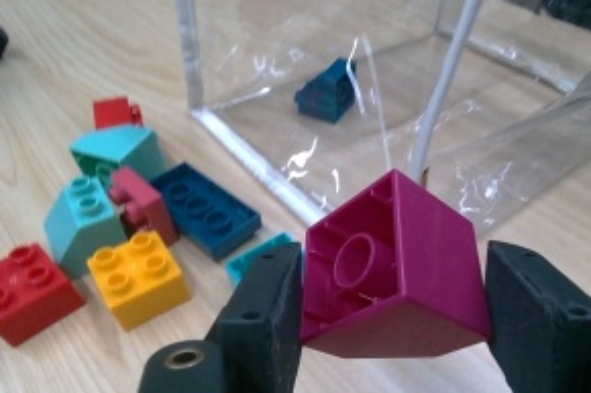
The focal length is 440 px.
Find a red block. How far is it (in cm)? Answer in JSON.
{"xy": [21, 292], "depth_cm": 18.2}
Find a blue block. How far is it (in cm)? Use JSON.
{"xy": [212, 218], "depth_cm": 22.7}
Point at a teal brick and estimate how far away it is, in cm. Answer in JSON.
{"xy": [111, 147], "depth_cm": 22.8}
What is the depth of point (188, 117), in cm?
30.3
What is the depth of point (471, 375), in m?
0.187
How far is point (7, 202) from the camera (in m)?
0.242
